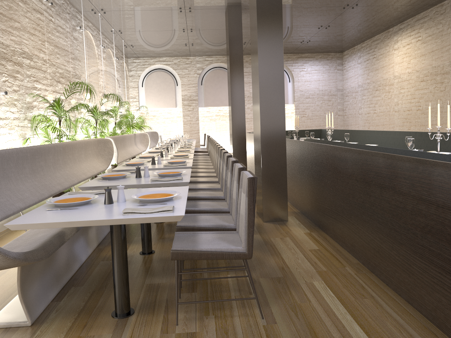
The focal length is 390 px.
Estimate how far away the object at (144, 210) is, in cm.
221.5
